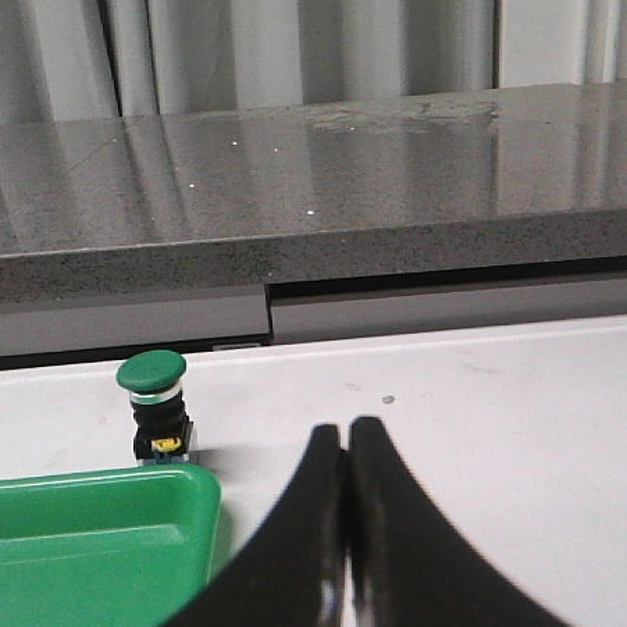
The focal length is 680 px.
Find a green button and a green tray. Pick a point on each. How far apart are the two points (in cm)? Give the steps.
Green button: pixel (153, 406), depth ~ 38.3 cm
Green tray: pixel (54, 526), depth ~ 37.8 cm
Difference in the image plane ~ 8.3 cm
Depth difference = 38.3 - 37.8 = 0.5 cm
Straight-line distance = sqrt(difference in the image plane**2 + depth difference**2) = sqrt(8.3**2 + 0.5**2) = 8.3 cm
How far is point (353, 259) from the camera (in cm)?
52.6
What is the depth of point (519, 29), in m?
1.108
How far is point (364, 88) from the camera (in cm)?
116.7
